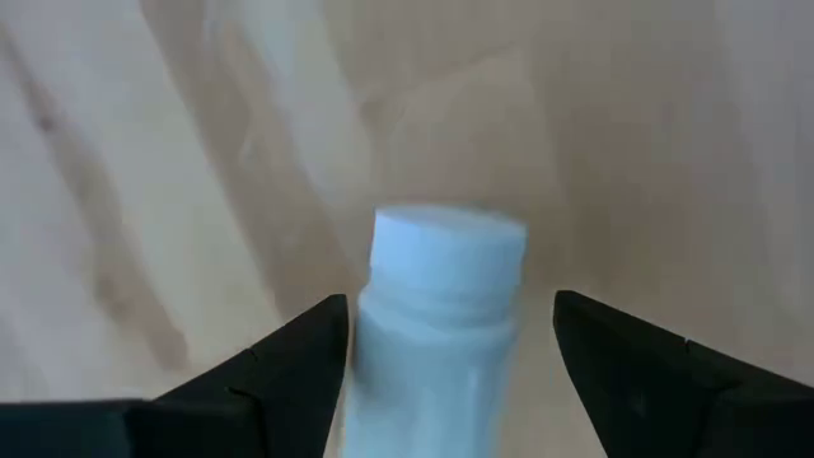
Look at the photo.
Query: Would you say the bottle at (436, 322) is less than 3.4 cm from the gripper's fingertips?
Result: Yes
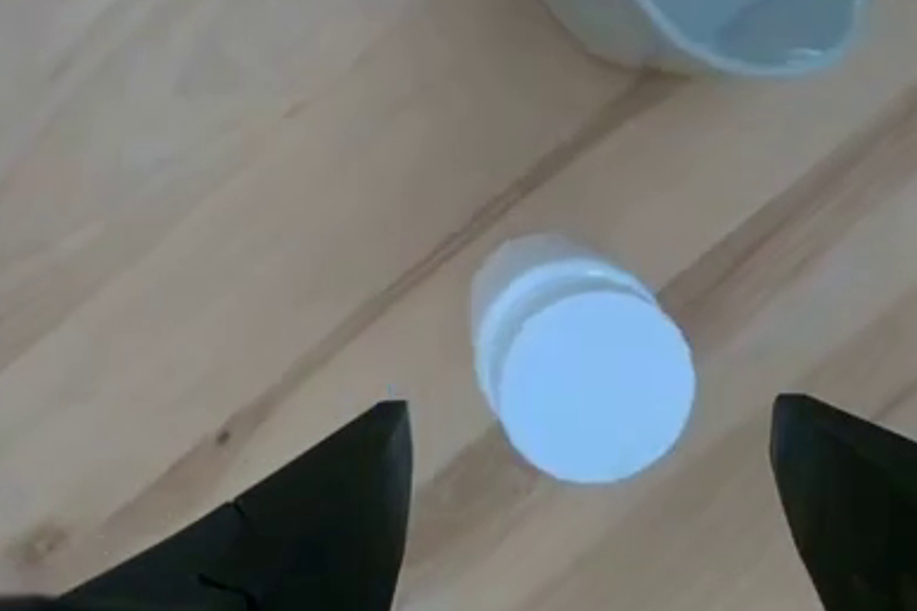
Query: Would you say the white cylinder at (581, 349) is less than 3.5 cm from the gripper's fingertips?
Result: Yes
